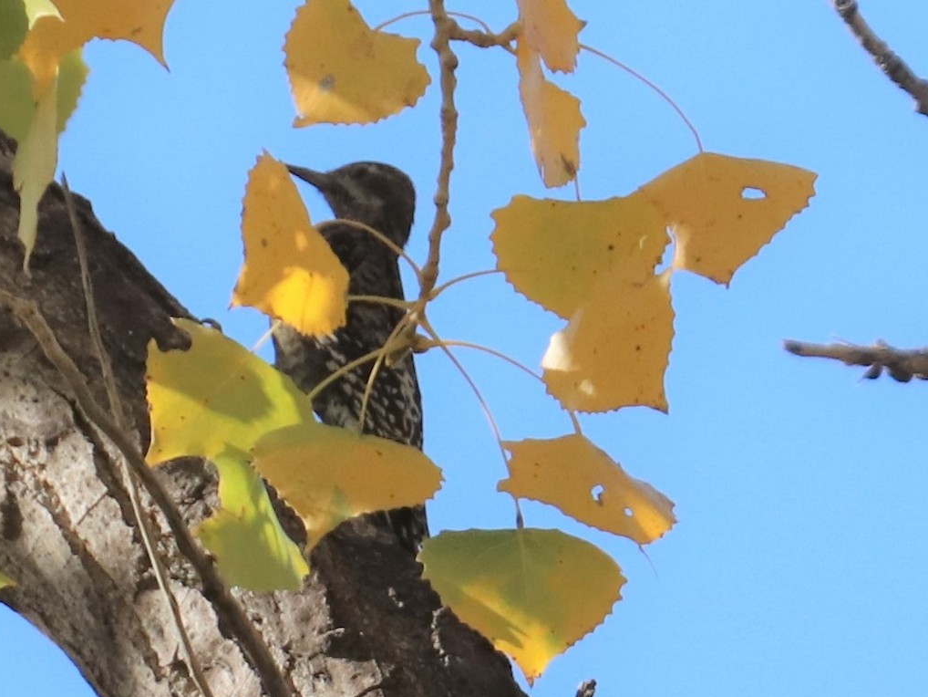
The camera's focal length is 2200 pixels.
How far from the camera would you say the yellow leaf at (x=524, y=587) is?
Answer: About 992 millimetres from the camera.
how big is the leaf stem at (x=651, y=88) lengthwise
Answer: 72 millimetres end to end.
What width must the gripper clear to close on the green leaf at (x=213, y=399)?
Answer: roughly 73 millimetres
